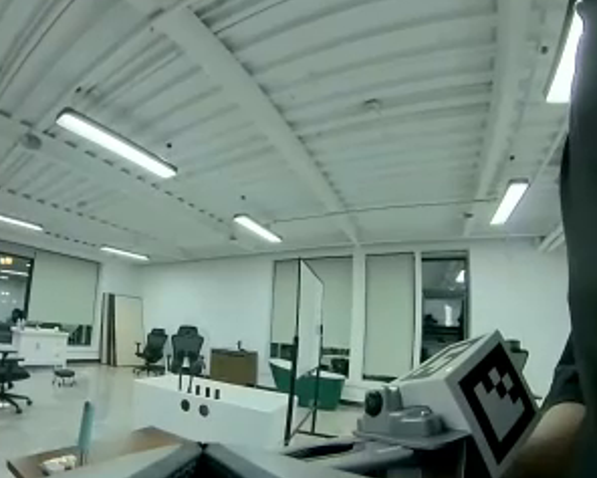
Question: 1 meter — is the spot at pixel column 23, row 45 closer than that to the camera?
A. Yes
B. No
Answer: B

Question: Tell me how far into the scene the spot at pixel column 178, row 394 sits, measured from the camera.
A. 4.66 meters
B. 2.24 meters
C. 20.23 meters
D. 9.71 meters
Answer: B

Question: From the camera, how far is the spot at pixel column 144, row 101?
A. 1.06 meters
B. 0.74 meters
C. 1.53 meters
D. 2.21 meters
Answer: D

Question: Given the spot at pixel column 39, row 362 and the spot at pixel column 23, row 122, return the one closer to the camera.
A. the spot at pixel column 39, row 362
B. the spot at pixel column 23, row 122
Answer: B

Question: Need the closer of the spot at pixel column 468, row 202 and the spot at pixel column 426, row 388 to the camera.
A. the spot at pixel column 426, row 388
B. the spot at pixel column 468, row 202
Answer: A

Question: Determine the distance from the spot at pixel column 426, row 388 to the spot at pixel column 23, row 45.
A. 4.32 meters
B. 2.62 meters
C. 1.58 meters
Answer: B

